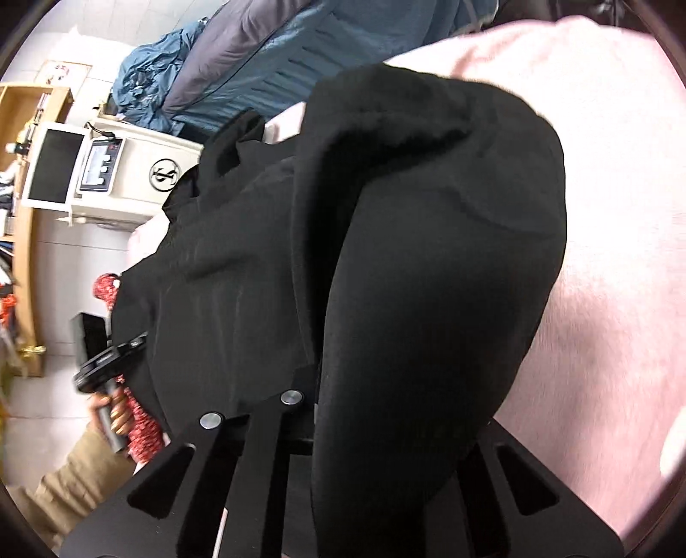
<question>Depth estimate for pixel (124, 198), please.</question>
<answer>69.6 cm</answer>
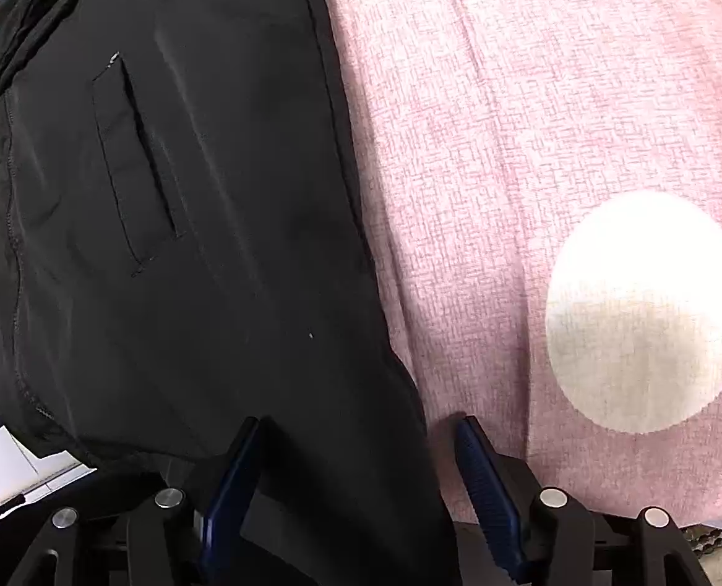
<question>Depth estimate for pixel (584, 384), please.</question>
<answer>9.4 cm</answer>
